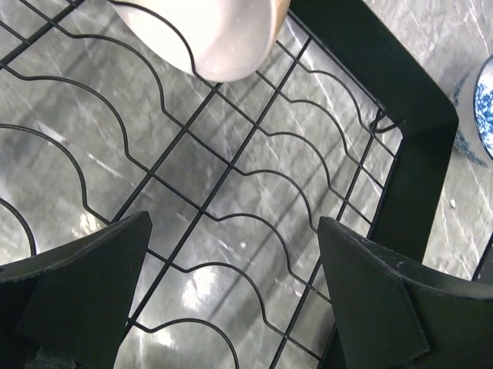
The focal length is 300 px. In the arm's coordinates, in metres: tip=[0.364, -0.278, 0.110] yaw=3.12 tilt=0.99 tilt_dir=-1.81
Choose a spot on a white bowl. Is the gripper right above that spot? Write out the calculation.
White bowl: pixel (221, 45)
Spot straight below the gripper: (202, 216)
Offset right in the picture ≈ 0.002 m
Offset up in the picture ≈ 0.117 m
Picture right, in the arm's axes = (cos(yaw), sin(yaw)) = (cos(3.12), sin(3.12)) = (-1.000, 0.022)
Picture up, in the arm's axes = (-sin(yaw), cos(yaw)) = (-0.022, -1.000)
Move = offset right * picture right + offset up * picture up = 0.002 * (-1.000, 0.022) + 0.117 * (-0.022, -1.000) = (-0.005, -0.117) m
Target = tip + move = (0.364, -0.278) + (-0.005, -0.117) = (0.359, -0.395) m
Distance to move = sqrt((-0.005)^2 + (-0.117)^2) = 0.117 m
Lined up (within 0.02 m)? 0.117 >= 0.02, so no
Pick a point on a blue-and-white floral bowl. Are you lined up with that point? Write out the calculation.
Blue-and-white floral bowl: pixel (473, 94)
Spot straight below the gripper: (202, 216)
Offset right in the picture ≈ 0.233 m
Offset up in the picture ≈ 0.111 m
Picture right, in the arm's axes = (cos(yaw), sin(yaw)) = (cos(3.12), sin(3.12)) = (-1.000, 0.022)
Picture up, in the arm's axes = (-sin(yaw), cos(yaw)) = (-0.022, -1.000)
Move = offset right * picture right + offset up * picture up = 0.233 * (-1.000, 0.022) + 0.111 * (-0.022, -1.000) = (-0.235, -0.106) m
Target = tip + move = (0.364, -0.278) + (-0.235, -0.106) = (0.129, -0.384) m
Distance to move = sqrt((-0.235)^2 + (-0.106)^2) = 0.258 m
Lined up (within 0.02 m)? 0.258 >= 0.02, so no
